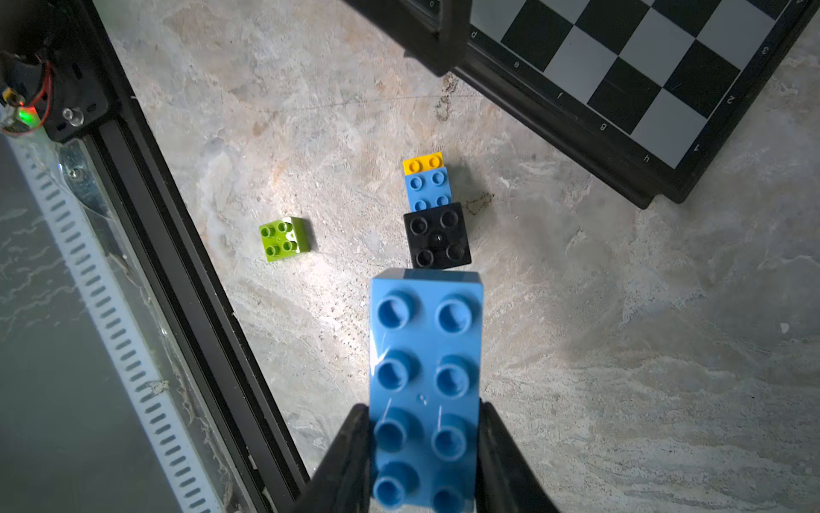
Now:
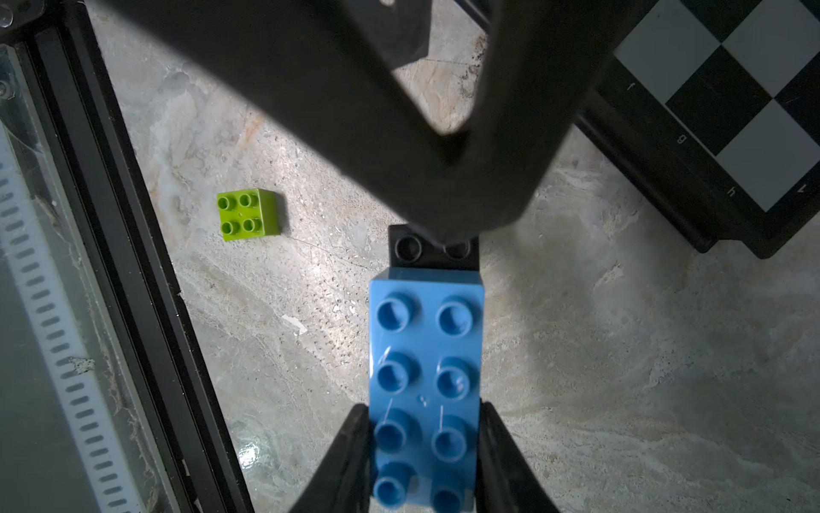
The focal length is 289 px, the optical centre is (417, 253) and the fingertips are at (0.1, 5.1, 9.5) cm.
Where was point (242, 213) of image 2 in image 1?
[280, 238]
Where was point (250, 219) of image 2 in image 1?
[288, 241]
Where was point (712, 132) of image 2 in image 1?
[624, 118]
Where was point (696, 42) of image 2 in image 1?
[600, 57]
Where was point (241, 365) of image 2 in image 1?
[290, 364]
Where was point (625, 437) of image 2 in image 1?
[612, 368]
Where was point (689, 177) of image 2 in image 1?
[615, 153]
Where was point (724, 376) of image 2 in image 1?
[681, 304]
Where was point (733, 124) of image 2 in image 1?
[638, 110]
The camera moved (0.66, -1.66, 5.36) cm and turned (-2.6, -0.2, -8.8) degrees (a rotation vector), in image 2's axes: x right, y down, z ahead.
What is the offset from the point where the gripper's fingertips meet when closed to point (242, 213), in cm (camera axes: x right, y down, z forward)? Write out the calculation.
In image 1: (280, 238)
Lens distortion: small
Corrected for the turn = (280, 238) rotated by (2.6, 0.2, 8.8) degrees = (285, 204)
Disparity in x = 285 - 242 = 43 px
Pixels from centre = 285 - 417 = -132 px
Depth = (focal length · move right - pixels from centre · move ahead) / disparity = (289 · 0.66 - (-132) · 5.36) / 43 = (190.74 - (-707.52)) / 43 = 898.26 / 43 = 20.9 cm
Right of the camera ≈ -12.7 cm
Down from the camera ≈ -2.7 cm
Offset = (right, down, depth) - fingertips = (-12.7, -2.7, 20.9) - (0.1, 5.1, 9.5) = (-12.8, -7.8, 11.4) cm
Is that point where the fingertips would close? no
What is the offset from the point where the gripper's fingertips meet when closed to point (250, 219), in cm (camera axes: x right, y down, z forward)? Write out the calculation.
In image 1: (288, 241)
Lens distortion: small
Corrected for the turn = (288, 241) rotated by (2.6, 0.2, 8.8) degrees = (293, 208)
Disparity in x = 293 - 250 = 43 px
Pixels from centre = 293 - 417 = -124 px
Depth = (focal length · move right - pixels from centre · move ahead) / disparity = (289 · 0.66 - (-124) · 5.36) / 43 = (190.74 - (-664.64)) / 43 = 855.38 / 43 = 19.9 cm
Right of the camera ≈ -11.6 cm
Down from the camera ≈ -2.2 cm
Offset = (right, down, depth) - fingertips = (-11.6, -2.2, 19.9) - (0.1, 5.1, 9.5) = (-11.7, -7.3, 10.4) cm
Is that point where the fingertips would close? no
